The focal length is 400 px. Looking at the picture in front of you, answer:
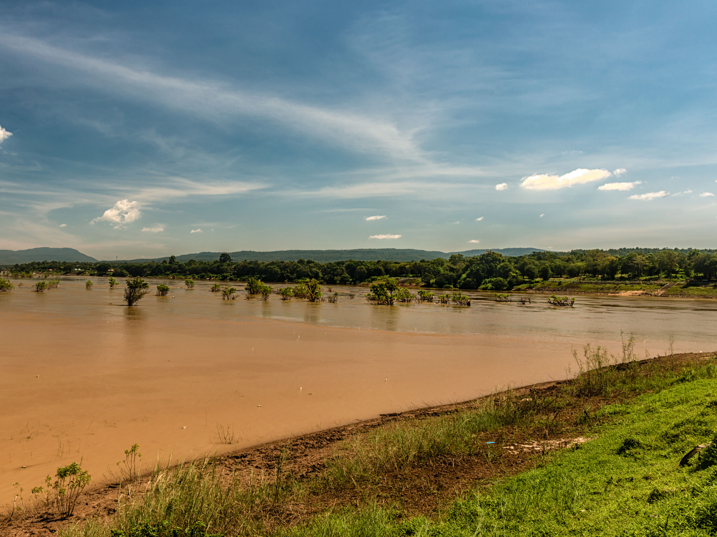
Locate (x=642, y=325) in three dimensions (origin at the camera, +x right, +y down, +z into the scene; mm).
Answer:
(23478, 4774, 34456)

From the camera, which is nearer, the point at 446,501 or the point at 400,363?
the point at 446,501

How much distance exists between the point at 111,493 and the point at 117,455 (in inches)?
72.4

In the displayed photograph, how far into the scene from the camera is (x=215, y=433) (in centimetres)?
926

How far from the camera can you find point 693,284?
76.7m

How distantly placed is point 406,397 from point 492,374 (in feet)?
16.4

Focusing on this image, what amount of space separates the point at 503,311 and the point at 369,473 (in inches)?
1707

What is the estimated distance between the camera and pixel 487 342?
2399 cm

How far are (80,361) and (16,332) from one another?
942 cm

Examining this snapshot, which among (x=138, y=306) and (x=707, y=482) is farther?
(x=138, y=306)

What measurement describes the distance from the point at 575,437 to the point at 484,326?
2465cm

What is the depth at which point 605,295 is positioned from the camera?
78602 millimetres

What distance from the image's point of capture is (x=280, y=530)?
16.2 ft

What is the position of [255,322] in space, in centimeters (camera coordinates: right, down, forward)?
(-782, 412, 3036)

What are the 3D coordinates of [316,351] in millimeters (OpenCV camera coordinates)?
(-2027, 4025, 19461)

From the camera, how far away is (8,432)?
8700 mm

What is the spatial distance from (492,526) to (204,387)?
10.3 meters

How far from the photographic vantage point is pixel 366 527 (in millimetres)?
4819

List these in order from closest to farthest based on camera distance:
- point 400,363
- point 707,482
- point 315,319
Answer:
point 707,482
point 400,363
point 315,319

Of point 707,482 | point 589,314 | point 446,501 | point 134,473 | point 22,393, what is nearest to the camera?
point 707,482

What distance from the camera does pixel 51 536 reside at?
5.11 metres

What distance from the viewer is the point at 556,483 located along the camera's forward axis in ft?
18.8

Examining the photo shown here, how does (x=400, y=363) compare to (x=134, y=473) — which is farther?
(x=400, y=363)
